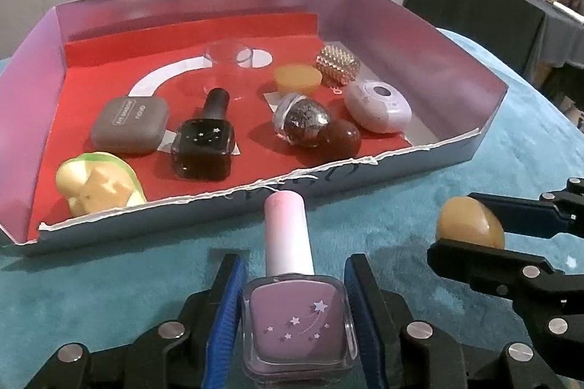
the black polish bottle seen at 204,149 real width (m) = 0.033
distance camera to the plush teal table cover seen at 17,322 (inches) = 4.6
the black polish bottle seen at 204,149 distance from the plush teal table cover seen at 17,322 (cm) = 14.0
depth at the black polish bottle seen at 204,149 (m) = 0.184
